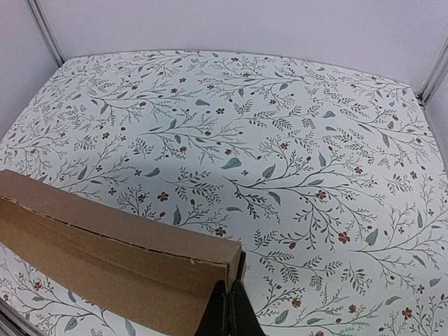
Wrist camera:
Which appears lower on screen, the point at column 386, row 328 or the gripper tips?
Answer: the point at column 386, row 328
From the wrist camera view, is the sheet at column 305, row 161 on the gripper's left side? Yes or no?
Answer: no
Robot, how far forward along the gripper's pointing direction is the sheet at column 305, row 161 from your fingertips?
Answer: 28.7 centimetres
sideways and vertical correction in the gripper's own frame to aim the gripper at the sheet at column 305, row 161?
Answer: right by 13.4 centimetres / down by 6.5 centimetres
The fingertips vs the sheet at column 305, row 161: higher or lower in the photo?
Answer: lower
